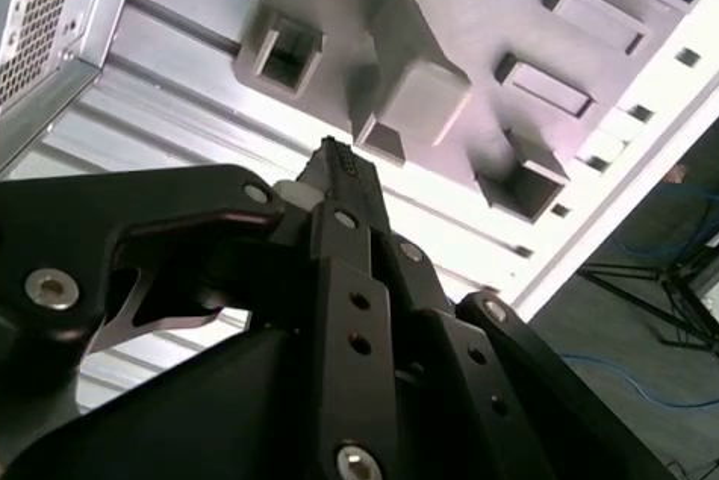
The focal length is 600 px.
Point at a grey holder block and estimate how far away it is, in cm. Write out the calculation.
Pixel: (529, 190)
Endpoints: (501, 208), (544, 147)
Apparent size = √((544 − 501)² + (208 − 147)²) = 75 px
Real size ≈ 4.5 cm
Depth = focal length × real size / apparent size = 600 × 4.5 / 75 = 36.0 cm
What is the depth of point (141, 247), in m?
0.096
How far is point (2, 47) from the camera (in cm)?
19.2
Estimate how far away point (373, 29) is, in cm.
33.9
